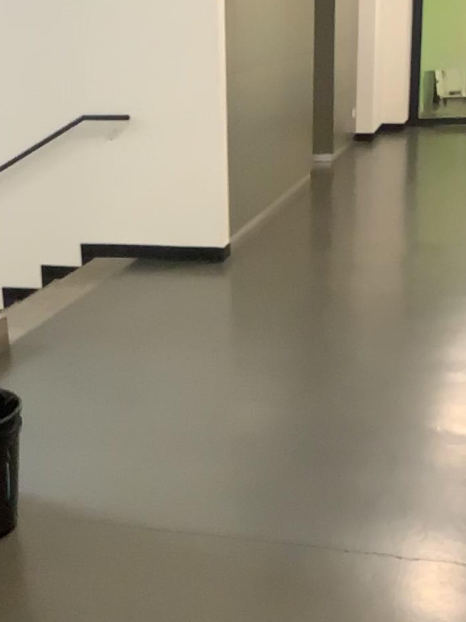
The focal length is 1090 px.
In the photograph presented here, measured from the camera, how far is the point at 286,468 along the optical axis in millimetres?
3690

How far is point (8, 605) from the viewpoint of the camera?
2840mm

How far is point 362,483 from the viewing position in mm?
3556

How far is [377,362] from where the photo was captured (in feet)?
15.5

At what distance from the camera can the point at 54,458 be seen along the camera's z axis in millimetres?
3798

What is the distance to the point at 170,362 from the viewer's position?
15.7 feet

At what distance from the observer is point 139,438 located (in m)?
3.97
